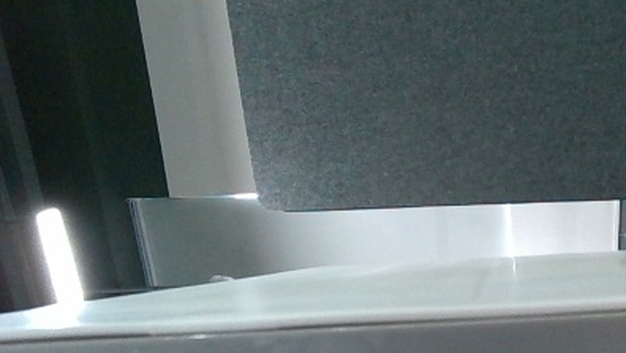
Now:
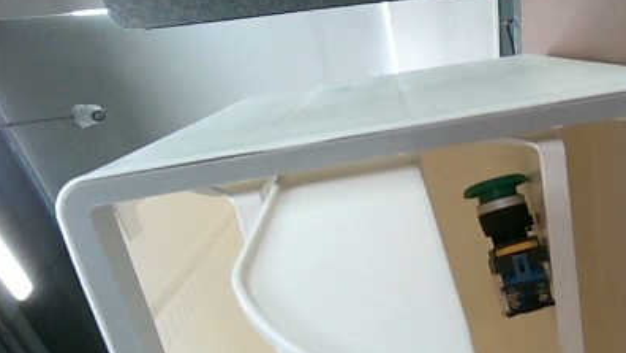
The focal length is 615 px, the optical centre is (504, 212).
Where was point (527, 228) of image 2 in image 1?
out of view
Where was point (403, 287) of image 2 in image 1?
out of view
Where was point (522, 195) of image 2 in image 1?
out of view
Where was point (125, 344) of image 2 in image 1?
out of view
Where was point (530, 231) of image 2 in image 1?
out of view
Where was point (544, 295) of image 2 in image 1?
out of view
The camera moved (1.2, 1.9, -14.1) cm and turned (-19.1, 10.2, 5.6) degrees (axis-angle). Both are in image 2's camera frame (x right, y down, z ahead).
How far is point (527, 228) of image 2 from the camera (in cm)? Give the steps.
Same point in image 1: out of view, so can't triangulate
Depth ≈ 35.1 cm
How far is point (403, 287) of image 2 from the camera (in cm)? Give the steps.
Same point in image 1: out of view, so can't triangulate
Depth ≈ 16.3 cm
